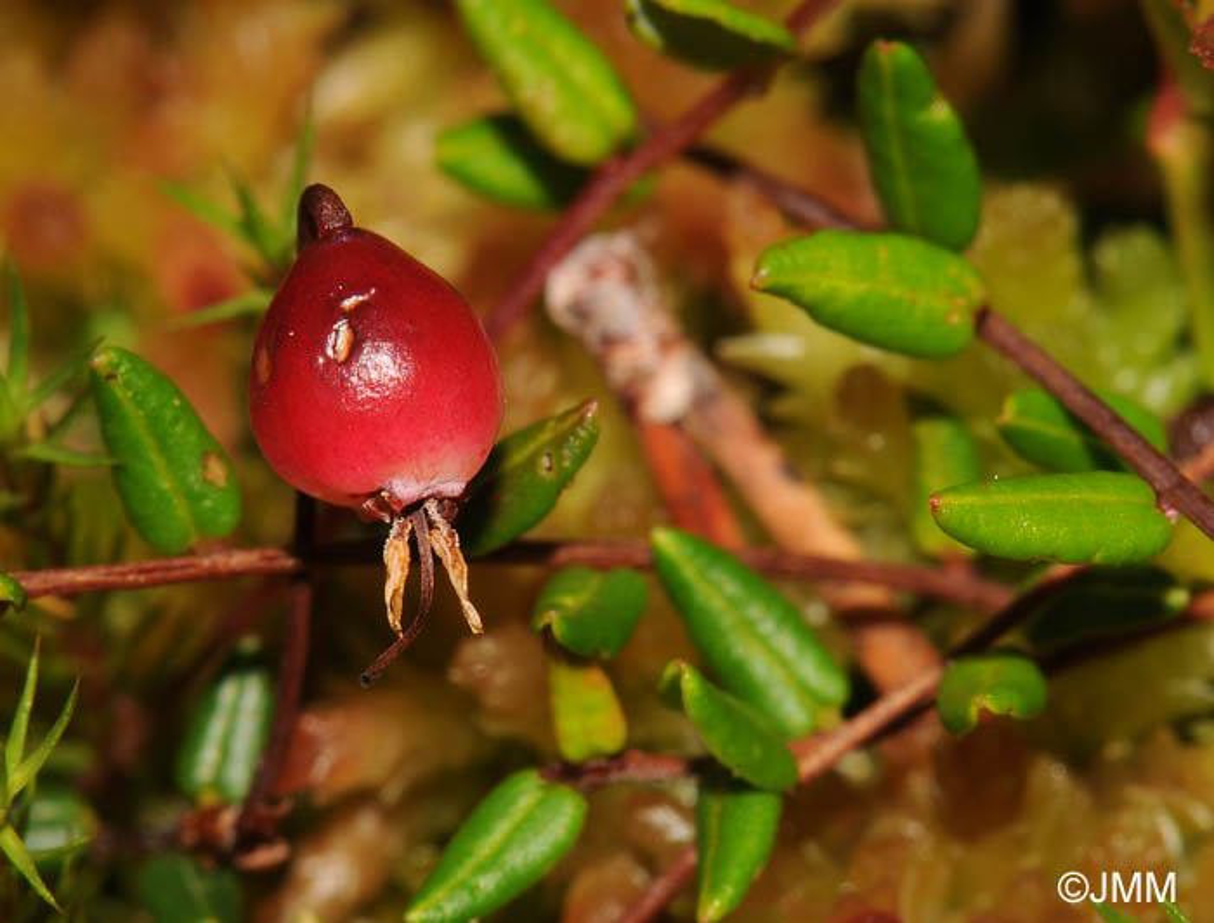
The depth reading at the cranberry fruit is 5.5 cm.
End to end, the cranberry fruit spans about 1.3 cm.
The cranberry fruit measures 0.7 cm across.
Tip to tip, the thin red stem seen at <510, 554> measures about 3.2 cm.
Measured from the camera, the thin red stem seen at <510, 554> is 6.7 cm away.
